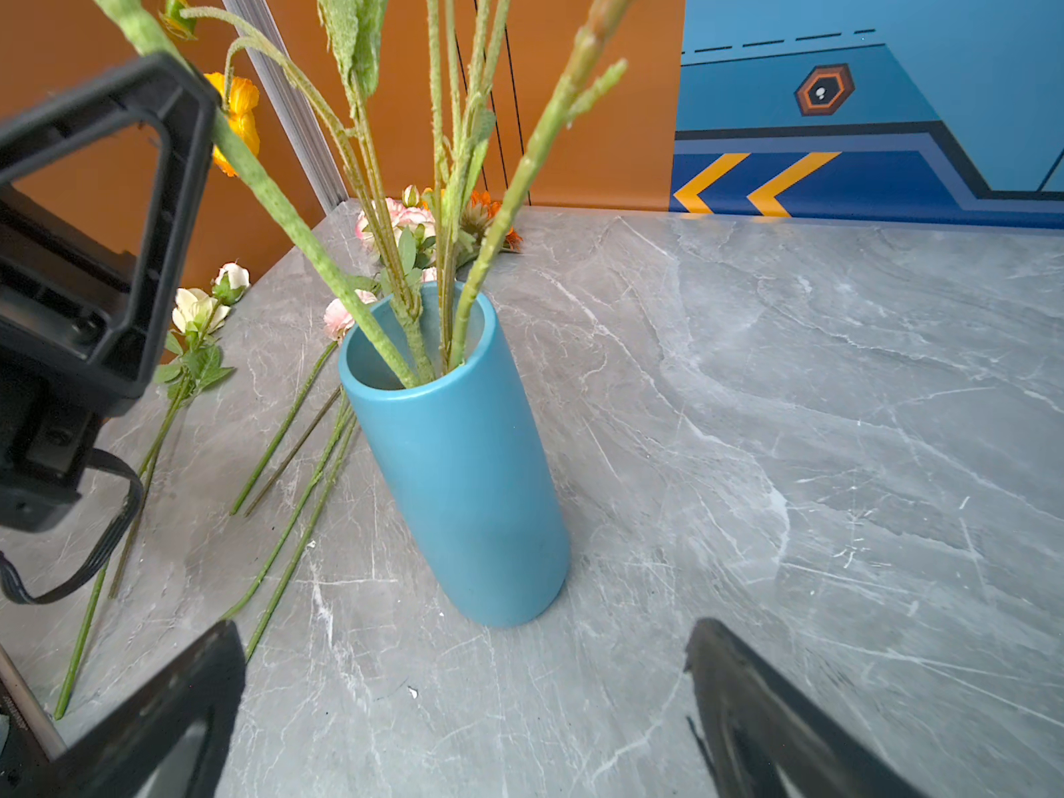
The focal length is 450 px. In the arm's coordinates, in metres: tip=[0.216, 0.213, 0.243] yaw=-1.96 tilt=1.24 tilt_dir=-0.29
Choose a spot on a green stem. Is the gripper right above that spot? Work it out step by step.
Green stem: at (257, 583)
Spot straight below the gripper: (569, 763)
Offset right in the picture ≈ -0.240 m
Offset up in the picture ≈ 0.120 m
Picture right, in the arm's axes = (cos(yaw), sin(yaw)) = (cos(-1.96), sin(-1.96)) = (-0.379, -0.925)
Picture up, in the arm's axes = (-sin(yaw), cos(yaw)) = (0.925, -0.379)
Move = offset right · picture right + offset up · picture up = -0.240 · (-0.379, -0.925) + 0.120 · (0.925, -0.379) = (0.202, 0.177) m
Goal = tip + move = (0.216, 0.213) + (0.202, 0.177) = (0.418, 0.390) m
Distance to move = √(0.202² + 0.177²) = 0.269 m
Lined up (within 0.02 m)? 0.269 ≥ 0.02, so no
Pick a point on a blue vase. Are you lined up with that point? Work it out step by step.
Blue vase: at (452, 435)
Spot straight below the gripper: (569, 763)
Offset right in the picture ≈ -0.014 m
Offset up in the picture ≈ 0.083 m
Picture right, in the arm's axes = (cos(yaw), sin(yaw)) = (cos(-1.96), sin(-1.96)) = (-0.379, -0.925)
Picture up, in the arm's axes = (-sin(yaw), cos(yaw)) = (0.925, -0.379)
Move = offset right · picture right + offset up · picture up = -0.014 · (-0.379, -0.925) + 0.083 · (0.925, -0.379) = (0.082, -0.019) m
Goal = tip + move = (0.216, 0.213) + (0.082, -0.019) = (0.298, 0.194) m
Distance to move = √(0.082² + (-0.019)²) = 0.084 m
Lined up (within 0.02 m)? 0.084 ≥ 0.02, so no
